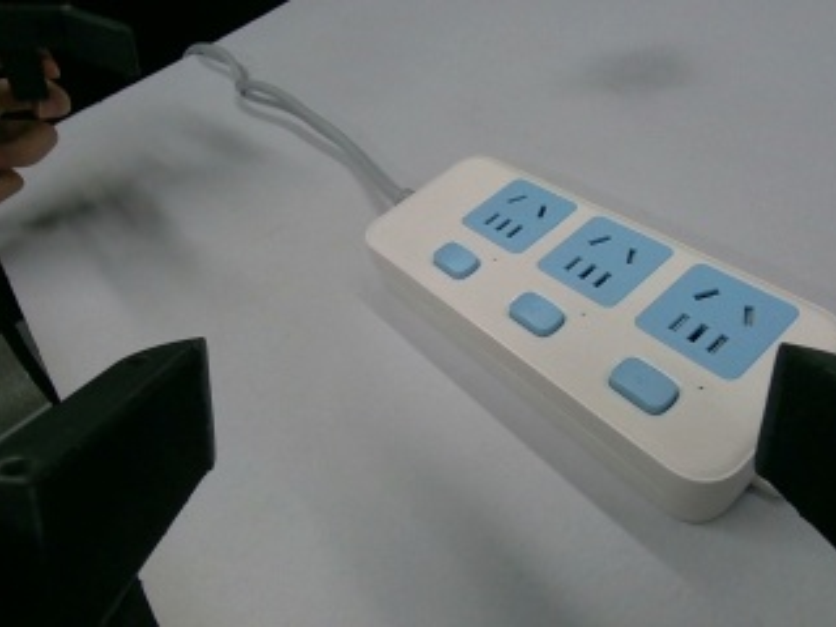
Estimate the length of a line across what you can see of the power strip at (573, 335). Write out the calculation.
True size ≈ 7.2 cm
Endpoints: (528, 399), (648, 231)
Size in the image = √((648 - 528)² + (399 - 231)²) = 206 px
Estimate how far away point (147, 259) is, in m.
0.325
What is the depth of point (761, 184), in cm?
24.1
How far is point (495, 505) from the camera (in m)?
0.180
